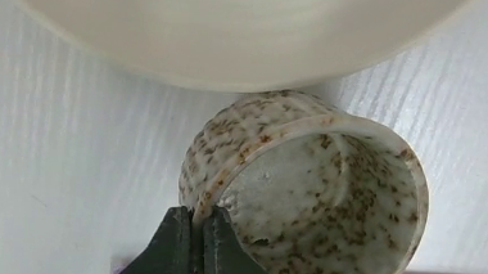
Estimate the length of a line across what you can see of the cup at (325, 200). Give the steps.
True span ≈ 7.5 cm
Edge pixels: (211, 119), (409, 260)
Span in the image = √((409 − 211)² + (260 − 119)²) = 243 px
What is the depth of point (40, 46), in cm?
18.2
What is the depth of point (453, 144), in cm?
18.7
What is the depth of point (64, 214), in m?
0.206
